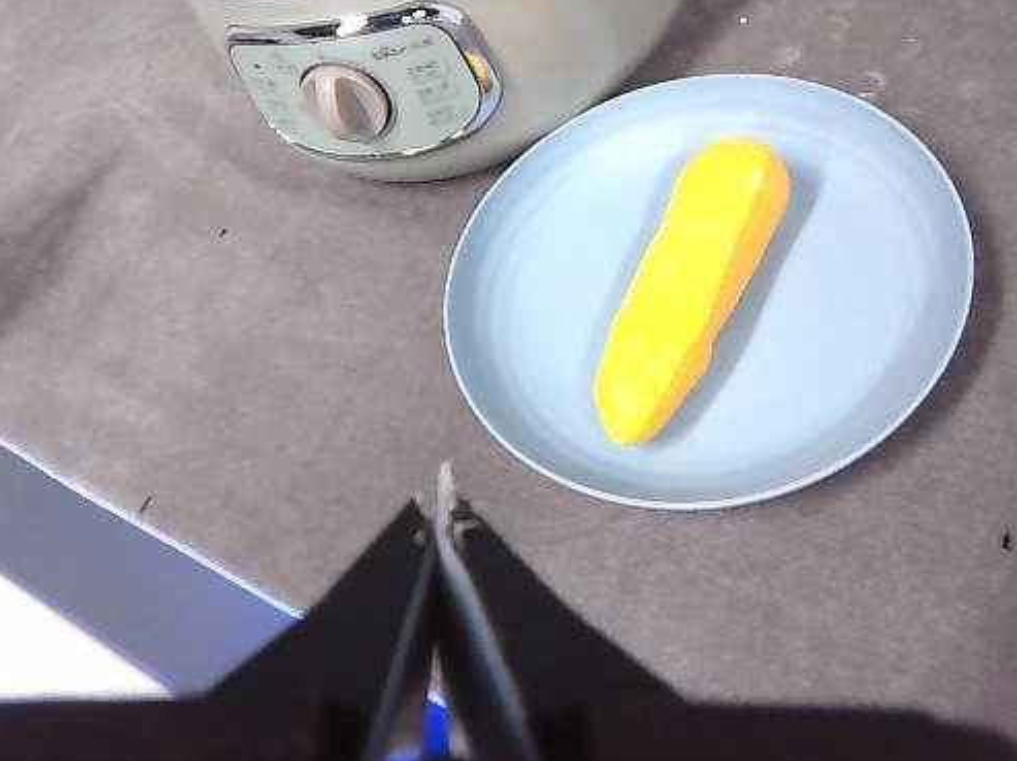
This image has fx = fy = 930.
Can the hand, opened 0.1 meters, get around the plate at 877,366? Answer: No
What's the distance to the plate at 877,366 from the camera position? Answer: 0.340 meters
